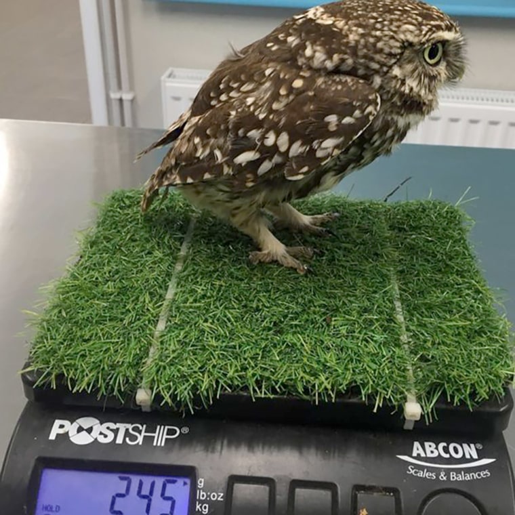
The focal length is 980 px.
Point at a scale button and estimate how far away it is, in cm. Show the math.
Position in the image: (251, 495)
Opposite edges: (227, 494), (274, 497)
Size in pixels = √((274 - 227)² + (497 - 494)²) = 47 px
Physical size ≈ 2.1 cm
Distance = focal length · physical size / size in pixels = 980 · 2.1 / 47 = 43.8 cm
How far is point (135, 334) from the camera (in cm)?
48.0
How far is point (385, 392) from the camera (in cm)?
44.7
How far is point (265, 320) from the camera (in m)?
0.49
